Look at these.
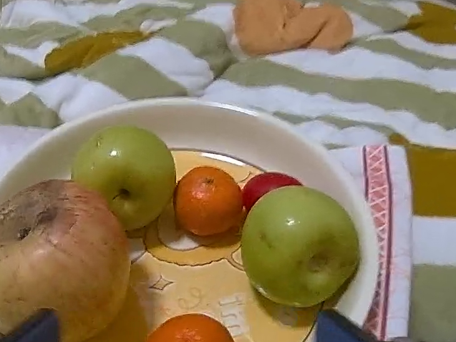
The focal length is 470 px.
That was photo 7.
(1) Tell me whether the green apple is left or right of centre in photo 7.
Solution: right
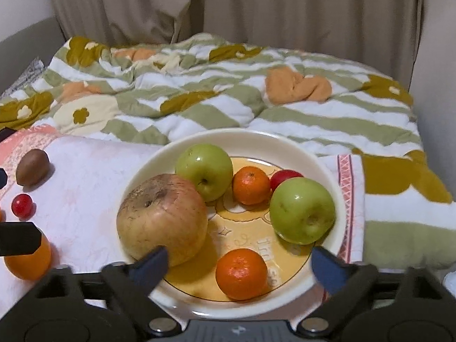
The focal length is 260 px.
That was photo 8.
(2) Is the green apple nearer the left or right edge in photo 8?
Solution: right
